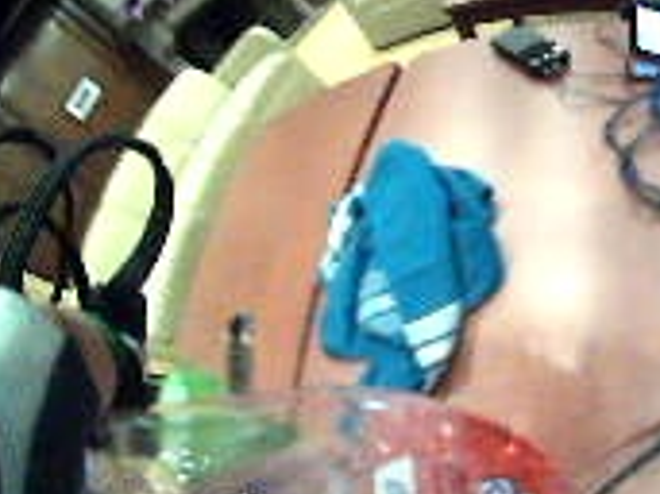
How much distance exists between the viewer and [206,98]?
1.463m

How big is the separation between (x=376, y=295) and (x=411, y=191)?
114mm

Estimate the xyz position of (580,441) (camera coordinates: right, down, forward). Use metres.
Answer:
(0.200, 0.172, 0.172)

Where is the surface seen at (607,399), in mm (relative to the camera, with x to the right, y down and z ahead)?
(224, 132, 170)

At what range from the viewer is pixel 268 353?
46.9 centimetres

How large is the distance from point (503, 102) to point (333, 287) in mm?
341

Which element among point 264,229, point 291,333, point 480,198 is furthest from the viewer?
point 264,229

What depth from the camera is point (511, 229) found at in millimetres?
293

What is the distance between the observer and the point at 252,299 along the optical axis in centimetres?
54.8

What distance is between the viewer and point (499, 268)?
10.73 inches

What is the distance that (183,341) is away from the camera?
0.738 meters

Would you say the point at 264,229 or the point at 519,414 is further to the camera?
the point at 264,229

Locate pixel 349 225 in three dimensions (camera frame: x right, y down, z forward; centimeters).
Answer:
(2.4, -2.7, 40.8)

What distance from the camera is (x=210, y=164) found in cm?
112.3

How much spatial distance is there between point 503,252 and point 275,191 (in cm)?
46.7

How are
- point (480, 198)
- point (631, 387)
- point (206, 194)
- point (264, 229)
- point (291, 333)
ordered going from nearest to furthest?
point (631, 387)
point (480, 198)
point (291, 333)
point (264, 229)
point (206, 194)

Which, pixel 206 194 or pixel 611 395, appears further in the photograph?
pixel 206 194

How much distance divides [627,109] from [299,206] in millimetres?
520

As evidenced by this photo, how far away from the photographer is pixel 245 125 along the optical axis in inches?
47.90

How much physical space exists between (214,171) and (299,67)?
0.679m

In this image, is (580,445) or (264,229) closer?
(580,445)

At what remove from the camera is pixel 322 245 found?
0.473 meters

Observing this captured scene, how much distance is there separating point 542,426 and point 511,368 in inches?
2.51
